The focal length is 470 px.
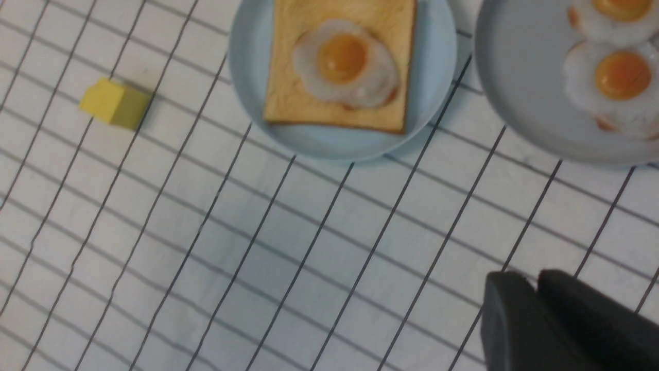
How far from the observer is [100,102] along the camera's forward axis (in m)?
0.394

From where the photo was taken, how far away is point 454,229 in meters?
0.373

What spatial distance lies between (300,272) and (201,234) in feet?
0.316

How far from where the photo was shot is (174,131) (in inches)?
16.58

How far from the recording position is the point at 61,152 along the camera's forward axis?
17.45 inches

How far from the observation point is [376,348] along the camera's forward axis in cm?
38.2

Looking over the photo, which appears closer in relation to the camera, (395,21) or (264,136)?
(395,21)

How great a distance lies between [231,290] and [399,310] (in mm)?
146

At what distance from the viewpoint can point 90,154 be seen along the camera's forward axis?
1.434 feet

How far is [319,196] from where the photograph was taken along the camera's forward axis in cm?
39.4

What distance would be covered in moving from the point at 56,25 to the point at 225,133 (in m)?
0.205

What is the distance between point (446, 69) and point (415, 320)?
7.87 inches

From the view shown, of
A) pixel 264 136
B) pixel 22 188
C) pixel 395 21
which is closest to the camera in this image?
pixel 395 21

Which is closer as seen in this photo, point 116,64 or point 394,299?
point 394,299

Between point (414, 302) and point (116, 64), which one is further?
point (116, 64)

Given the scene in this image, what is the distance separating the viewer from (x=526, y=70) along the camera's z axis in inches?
14.36

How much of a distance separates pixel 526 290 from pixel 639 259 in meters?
0.308

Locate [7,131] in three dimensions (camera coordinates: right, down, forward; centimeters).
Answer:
(-32.3, -6.1, 45.6)

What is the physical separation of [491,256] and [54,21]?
0.455 meters

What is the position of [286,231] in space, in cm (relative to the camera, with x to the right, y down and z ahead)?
(-4.5, 3.2, 39.9)

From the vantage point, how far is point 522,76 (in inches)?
14.37

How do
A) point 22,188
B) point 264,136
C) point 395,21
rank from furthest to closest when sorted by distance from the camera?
point 22,188, point 264,136, point 395,21

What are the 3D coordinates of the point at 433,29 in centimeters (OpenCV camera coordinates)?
(7.4, -13.0, 36.9)
